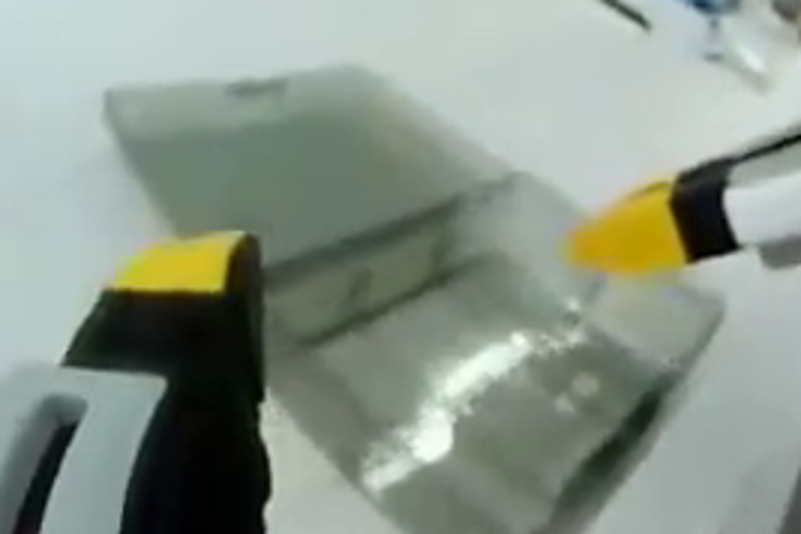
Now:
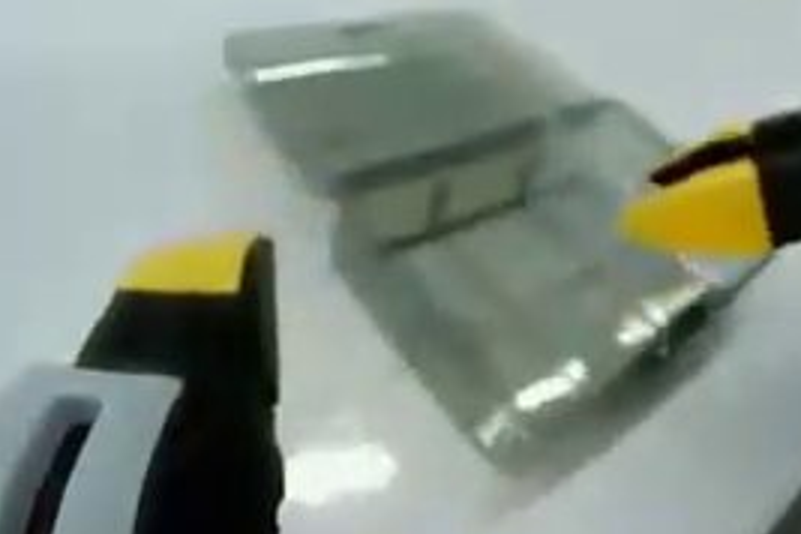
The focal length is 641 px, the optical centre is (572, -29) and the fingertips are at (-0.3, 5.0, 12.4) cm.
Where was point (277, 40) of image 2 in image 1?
[161, 99]
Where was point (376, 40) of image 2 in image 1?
[269, 103]
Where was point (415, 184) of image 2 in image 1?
[330, 271]
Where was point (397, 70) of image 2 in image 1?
[295, 138]
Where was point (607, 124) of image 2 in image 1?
[519, 198]
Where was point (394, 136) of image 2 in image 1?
[299, 215]
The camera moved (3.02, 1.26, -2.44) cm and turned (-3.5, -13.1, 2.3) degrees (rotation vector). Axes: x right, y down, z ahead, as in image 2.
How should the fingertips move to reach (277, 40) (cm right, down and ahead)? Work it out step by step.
Match in image 1: (161, 99)
Lens distortion: too large to triangulate
Estimated depth ≈ 30.3 cm
Right of the camera ≈ -15.2 cm
Down from the camera ≈ 3.6 cm
Offset = (right, down, depth) − fingertips = (-15.2, 3.6, 30.3) − (-0.3, 5.0, 12.4) = (-14.9, -1.4, 17.9) cm
Between the fingers? no
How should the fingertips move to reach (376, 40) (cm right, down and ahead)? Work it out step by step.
Match in image 1: (269, 103)
Lens distortion: too large to triangulate
Estimated depth ≈ 34.2 cm
Right of the camera ≈ -10.9 cm
Down from the camera ≈ 3.9 cm
Offset = (right, down, depth) − fingertips = (-10.9, 3.9, 34.2) − (-0.3, 5.0, 12.4) = (-10.6, -1.1, 21.8) cm
Between the fingers? no
